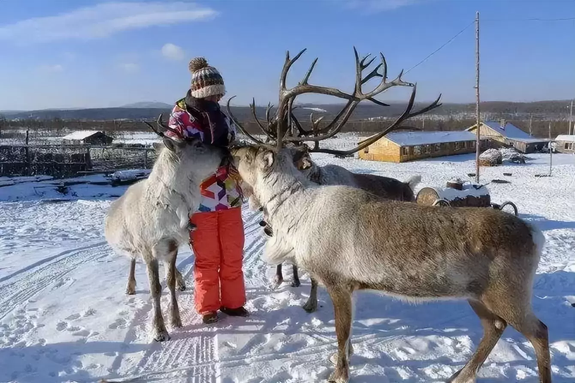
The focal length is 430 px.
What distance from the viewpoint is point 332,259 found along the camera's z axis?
149 inches

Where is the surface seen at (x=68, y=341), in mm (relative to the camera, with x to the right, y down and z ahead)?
(-2281, 1558, 4500)

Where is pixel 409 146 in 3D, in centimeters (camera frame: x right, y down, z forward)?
(1046, -384, 3709)

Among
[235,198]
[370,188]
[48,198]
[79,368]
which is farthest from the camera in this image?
[48,198]

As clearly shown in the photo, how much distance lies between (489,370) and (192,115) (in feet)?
12.9

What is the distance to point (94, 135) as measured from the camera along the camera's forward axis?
41844 millimetres

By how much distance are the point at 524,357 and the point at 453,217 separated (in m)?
1.84

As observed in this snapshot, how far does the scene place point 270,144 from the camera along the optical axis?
4730mm

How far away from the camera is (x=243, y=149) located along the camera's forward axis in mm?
4469

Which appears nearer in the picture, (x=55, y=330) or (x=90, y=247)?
(x=55, y=330)

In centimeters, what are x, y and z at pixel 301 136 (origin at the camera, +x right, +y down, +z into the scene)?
(17, -69, 541)

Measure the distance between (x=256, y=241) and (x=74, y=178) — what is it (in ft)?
47.5

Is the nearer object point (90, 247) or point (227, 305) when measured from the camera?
point (227, 305)

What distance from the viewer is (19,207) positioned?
13.7 m

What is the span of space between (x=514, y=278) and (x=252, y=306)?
3165 mm

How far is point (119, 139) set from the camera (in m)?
49.6

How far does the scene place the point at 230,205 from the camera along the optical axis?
498 cm

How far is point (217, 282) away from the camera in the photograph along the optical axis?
201 inches

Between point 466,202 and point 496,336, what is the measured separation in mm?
8578

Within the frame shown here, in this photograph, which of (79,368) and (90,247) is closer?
(79,368)

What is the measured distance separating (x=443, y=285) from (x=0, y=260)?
744 centimetres

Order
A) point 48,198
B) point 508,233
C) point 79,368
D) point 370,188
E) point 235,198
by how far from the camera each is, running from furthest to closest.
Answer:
point 48,198, point 370,188, point 235,198, point 79,368, point 508,233

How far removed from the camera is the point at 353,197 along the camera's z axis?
13.1ft
